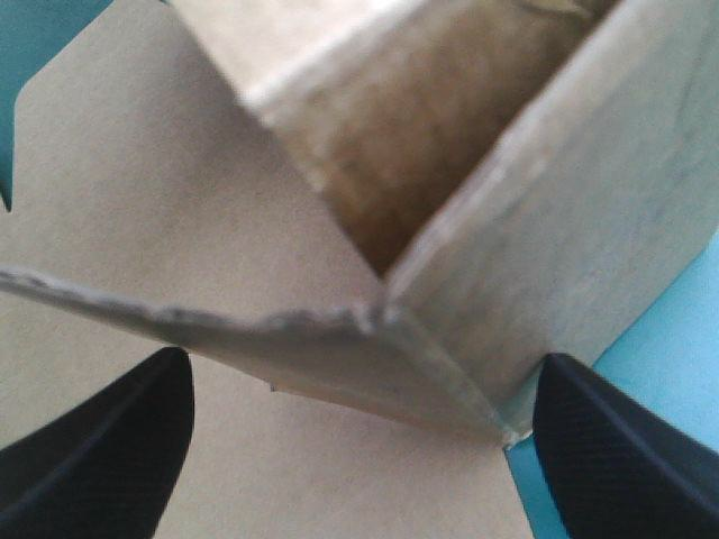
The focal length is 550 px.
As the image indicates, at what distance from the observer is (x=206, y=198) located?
0.298 m

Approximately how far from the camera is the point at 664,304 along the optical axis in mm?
204

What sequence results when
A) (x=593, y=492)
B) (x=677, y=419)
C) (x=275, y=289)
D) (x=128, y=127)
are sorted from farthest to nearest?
(x=128, y=127), (x=275, y=289), (x=677, y=419), (x=593, y=492)

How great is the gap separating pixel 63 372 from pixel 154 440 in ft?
0.770

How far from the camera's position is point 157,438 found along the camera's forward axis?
103 millimetres

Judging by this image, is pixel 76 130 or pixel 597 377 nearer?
pixel 597 377

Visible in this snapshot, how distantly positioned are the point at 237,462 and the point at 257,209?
119mm

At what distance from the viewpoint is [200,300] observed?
0.280 metres

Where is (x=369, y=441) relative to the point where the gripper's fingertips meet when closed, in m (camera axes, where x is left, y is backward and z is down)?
(-0.003, -0.103, 0.048)

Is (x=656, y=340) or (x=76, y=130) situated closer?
(x=656, y=340)

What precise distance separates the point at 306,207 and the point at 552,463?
18.3 cm

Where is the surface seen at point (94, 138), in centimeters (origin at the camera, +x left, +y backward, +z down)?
(16.3, -34.7, -6.5)

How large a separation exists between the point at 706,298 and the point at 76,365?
11.58 inches

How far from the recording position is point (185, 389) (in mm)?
117

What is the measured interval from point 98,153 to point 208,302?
13.6 cm

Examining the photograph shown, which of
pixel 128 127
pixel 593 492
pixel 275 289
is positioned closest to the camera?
pixel 593 492

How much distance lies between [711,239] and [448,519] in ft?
0.462

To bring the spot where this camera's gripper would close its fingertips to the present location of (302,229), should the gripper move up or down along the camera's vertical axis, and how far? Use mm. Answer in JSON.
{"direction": "up", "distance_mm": 39}

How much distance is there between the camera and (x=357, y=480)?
0.223 m

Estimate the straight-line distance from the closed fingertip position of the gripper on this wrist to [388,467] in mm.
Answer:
113

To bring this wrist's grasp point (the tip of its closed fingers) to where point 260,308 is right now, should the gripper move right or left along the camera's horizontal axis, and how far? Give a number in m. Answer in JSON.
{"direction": "left", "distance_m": 0.048}

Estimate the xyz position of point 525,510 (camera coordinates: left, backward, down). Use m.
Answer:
(-0.059, -0.198, 0.095)

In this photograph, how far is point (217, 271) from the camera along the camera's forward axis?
28.1cm

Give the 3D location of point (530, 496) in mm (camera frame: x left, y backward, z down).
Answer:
(-61, -199, 90)

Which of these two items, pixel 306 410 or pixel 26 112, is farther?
pixel 26 112

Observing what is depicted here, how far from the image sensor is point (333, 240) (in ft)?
0.853

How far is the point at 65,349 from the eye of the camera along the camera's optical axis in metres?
0.304
